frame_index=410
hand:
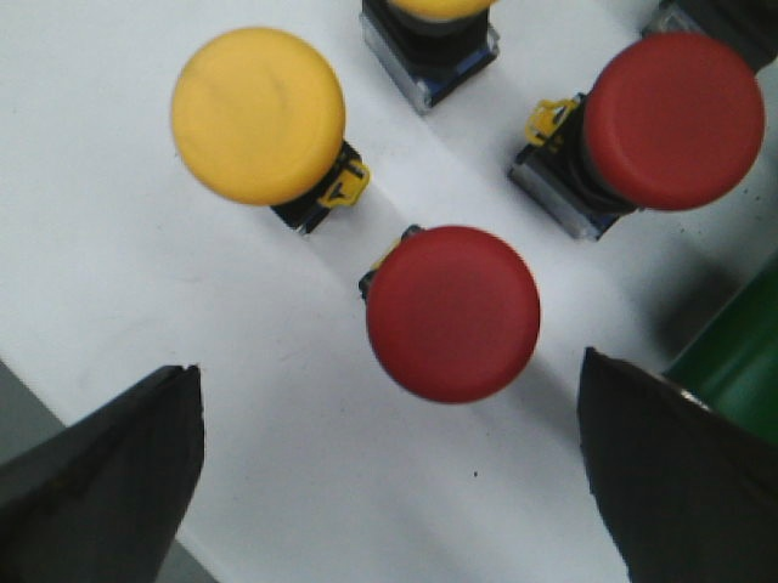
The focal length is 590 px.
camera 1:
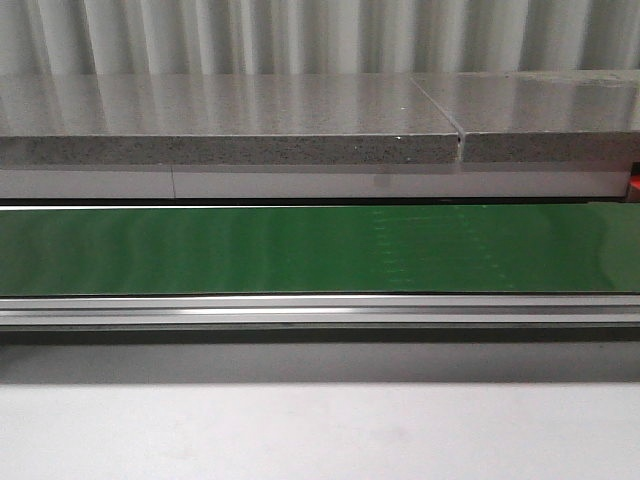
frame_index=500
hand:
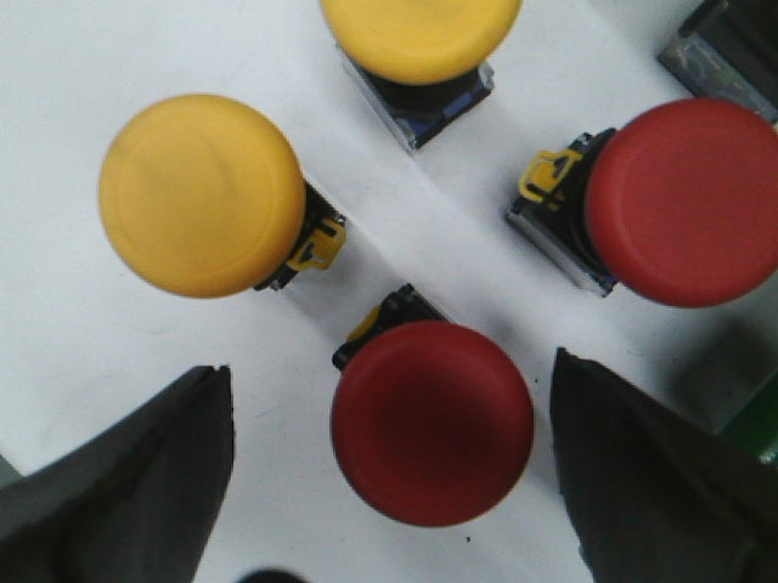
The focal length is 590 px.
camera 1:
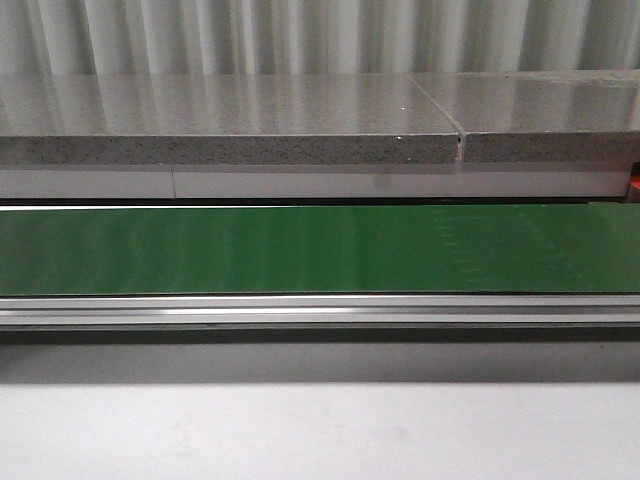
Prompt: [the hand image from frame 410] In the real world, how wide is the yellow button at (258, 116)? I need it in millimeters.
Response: 37 mm.

